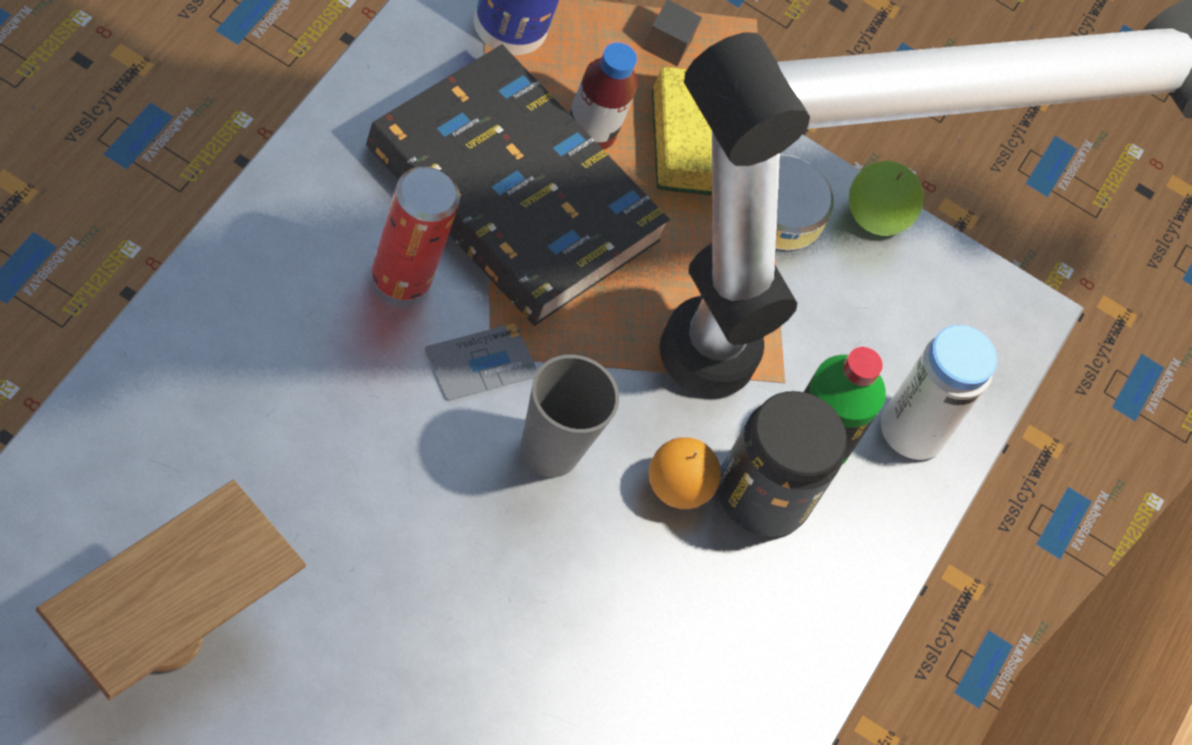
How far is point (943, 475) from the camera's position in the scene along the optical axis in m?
2.36

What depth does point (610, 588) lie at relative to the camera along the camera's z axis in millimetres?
2230

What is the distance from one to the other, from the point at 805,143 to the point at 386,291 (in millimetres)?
444

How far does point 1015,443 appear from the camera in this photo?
3.14 metres

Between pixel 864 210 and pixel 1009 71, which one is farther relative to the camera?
pixel 864 210

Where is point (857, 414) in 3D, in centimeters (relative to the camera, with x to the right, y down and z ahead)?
(21.6, 3.5, 225.3)

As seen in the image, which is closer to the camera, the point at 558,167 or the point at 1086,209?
the point at 558,167

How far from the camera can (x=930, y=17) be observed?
3.44 metres

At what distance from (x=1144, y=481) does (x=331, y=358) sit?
1.24 meters

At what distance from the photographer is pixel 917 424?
231.2cm

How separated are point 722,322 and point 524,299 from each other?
0.18 metres

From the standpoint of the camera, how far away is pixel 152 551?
6.728 ft

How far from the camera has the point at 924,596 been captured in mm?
3010

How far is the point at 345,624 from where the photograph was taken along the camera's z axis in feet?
7.08

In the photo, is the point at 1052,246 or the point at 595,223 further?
the point at 1052,246

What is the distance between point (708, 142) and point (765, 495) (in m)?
0.37

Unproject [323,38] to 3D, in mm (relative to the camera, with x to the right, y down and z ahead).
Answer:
(-320, -393, 3201)

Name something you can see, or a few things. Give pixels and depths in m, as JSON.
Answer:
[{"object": "block", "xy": [671, 33], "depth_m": 2.488}, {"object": "bottle", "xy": [606, 93], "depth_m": 2.377}]
